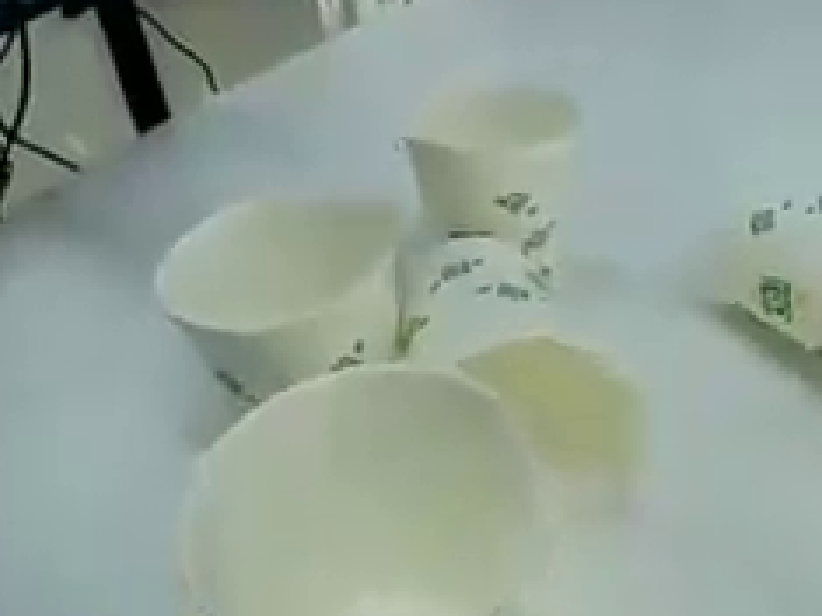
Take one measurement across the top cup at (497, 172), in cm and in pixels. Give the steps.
Real span ≈ 5.7 cm
Endpoints: (414, 162), (567, 182)
Apparent span = √((567 - 414)² + (182 - 162)²) = 154 px
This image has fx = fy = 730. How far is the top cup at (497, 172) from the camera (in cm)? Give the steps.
Depth = focal length × real span / apparent span = 730 × 5.7 / 154 = 27.0 cm
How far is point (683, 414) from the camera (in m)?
0.246
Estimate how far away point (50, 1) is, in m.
0.395
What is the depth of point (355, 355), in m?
0.203
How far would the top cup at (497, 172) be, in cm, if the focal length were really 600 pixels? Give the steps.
Depth = focal length × real span / apparent span = 600 × 5.7 / 154 = 22.2 cm
